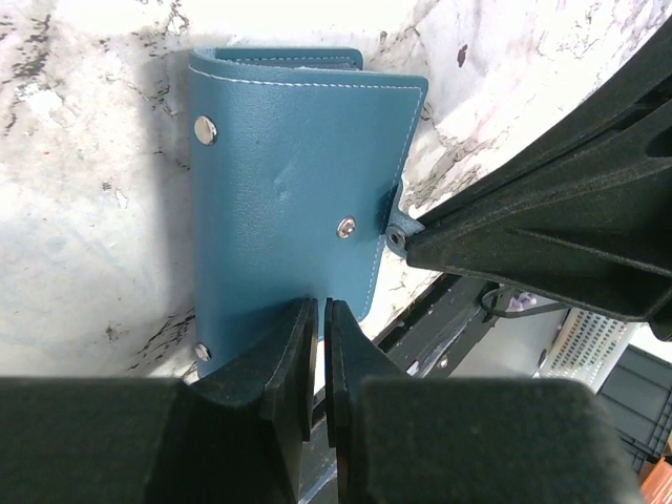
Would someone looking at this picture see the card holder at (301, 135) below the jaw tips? no
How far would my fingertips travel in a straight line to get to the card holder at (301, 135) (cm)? 6 cm
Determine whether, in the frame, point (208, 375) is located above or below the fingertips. below
